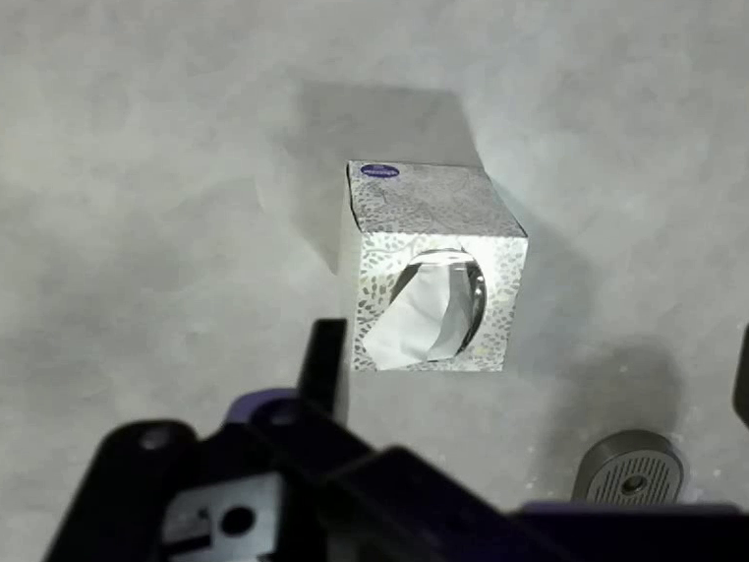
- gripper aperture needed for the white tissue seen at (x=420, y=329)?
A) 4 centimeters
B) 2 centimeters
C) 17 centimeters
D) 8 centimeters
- D
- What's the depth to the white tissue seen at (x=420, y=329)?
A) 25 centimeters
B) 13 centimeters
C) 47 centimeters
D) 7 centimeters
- C
